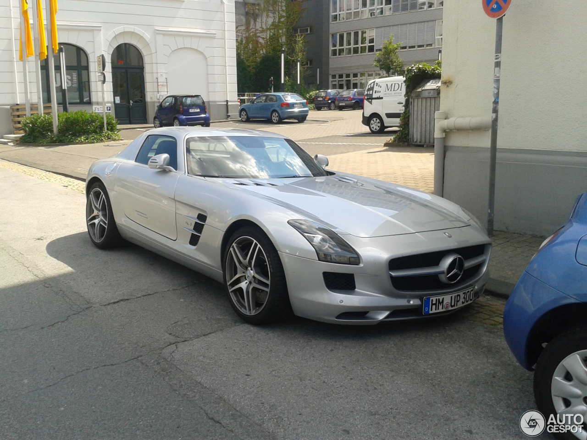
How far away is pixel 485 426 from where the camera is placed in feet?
9.44

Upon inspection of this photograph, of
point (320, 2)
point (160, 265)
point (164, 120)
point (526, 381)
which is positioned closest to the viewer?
point (526, 381)

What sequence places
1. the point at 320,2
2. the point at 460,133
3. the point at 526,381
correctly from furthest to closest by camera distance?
the point at 320,2 → the point at 460,133 → the point at 526,381

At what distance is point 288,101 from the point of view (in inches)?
1154

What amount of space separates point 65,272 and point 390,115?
16.1m

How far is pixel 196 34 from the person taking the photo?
30594 mm

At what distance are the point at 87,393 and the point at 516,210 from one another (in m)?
5.27

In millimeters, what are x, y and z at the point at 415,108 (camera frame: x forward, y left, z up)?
(15719, -3261, 2967)

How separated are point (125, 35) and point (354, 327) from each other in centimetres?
2806

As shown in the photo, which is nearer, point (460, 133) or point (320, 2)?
point (460, 133)

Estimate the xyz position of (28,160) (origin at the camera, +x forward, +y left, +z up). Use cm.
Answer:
(1625, 730, 164)

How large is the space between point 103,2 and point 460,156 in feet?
82.4

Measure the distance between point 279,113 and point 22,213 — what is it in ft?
71.1

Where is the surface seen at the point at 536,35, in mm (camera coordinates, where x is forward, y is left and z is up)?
(6492, -2676, 2034)

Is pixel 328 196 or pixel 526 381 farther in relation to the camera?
pixel 328 196

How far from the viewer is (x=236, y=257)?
428 centimetres

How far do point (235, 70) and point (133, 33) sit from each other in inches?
228

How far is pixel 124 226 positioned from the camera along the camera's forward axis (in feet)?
19.2

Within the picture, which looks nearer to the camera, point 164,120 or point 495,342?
point 495,342

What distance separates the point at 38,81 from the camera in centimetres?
2273

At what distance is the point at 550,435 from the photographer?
9.01ft

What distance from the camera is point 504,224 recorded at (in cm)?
693

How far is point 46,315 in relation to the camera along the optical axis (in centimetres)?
440
